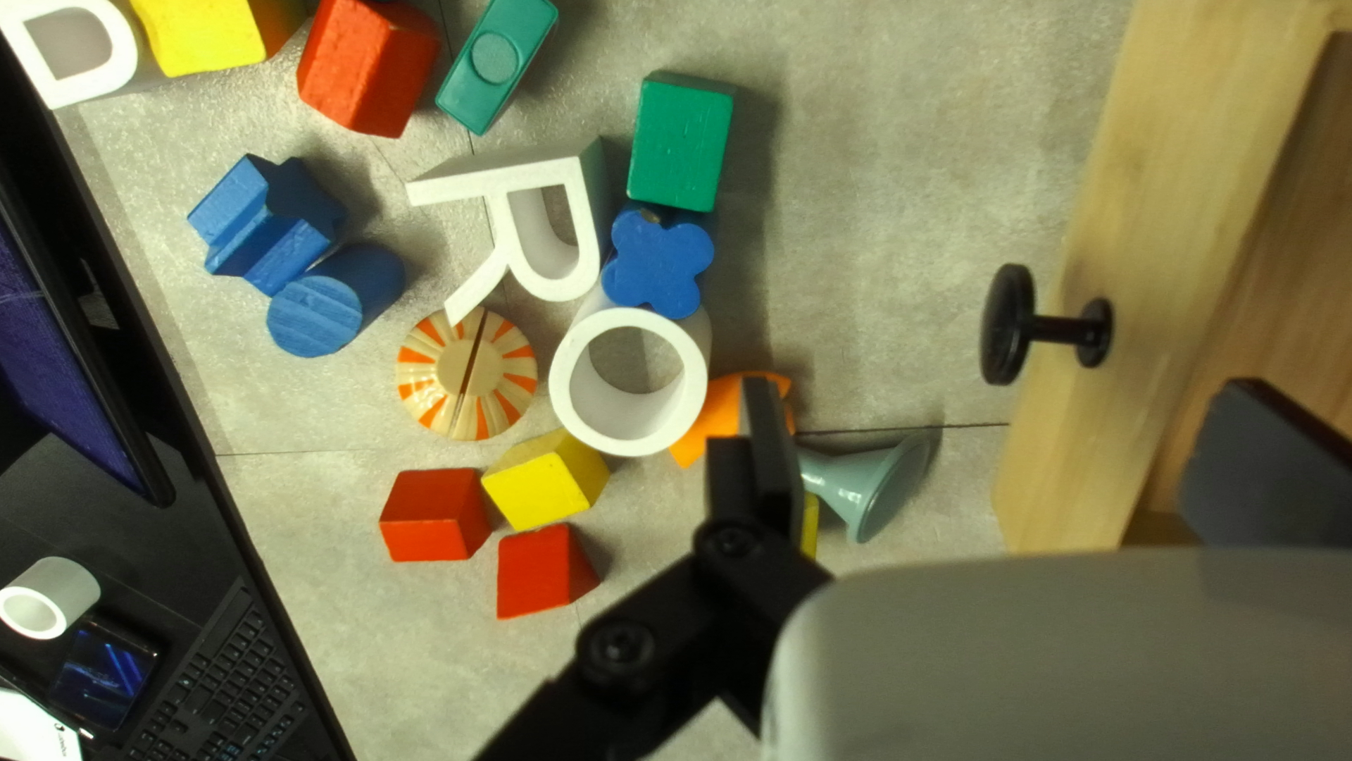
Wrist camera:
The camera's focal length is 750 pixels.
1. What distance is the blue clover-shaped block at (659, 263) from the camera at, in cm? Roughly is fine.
About 27 cm from the camera.
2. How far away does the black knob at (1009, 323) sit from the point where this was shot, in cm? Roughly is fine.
Around 18 cm.
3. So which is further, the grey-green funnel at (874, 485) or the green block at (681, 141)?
The grey-green funnel is farther.
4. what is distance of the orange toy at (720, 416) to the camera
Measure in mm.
About 314 mm.
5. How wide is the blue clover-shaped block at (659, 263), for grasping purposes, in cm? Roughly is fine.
About 3 cm.
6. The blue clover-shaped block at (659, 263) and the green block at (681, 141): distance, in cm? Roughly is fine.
Best guess: 4 cm.
